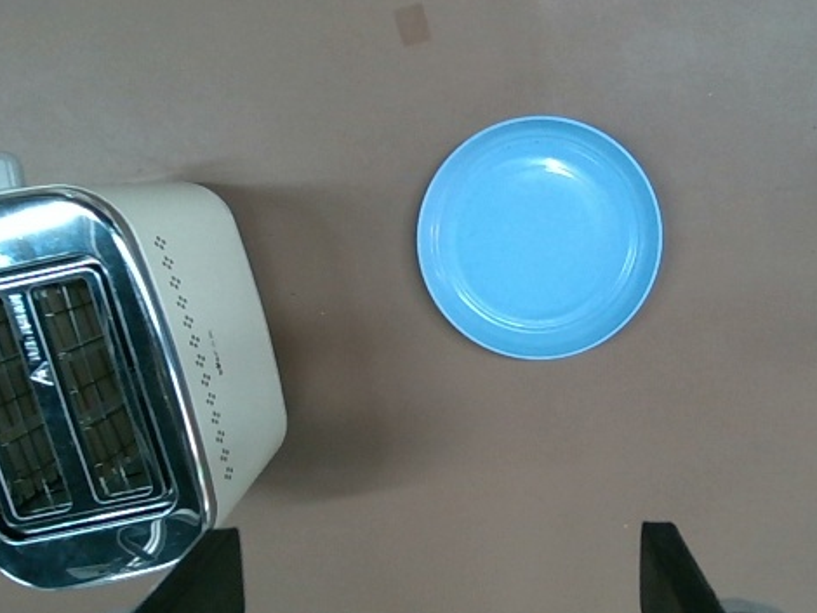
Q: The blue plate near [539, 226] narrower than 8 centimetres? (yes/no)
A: no
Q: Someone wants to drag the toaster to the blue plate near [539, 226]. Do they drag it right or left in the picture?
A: right
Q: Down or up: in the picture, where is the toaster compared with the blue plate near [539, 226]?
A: down
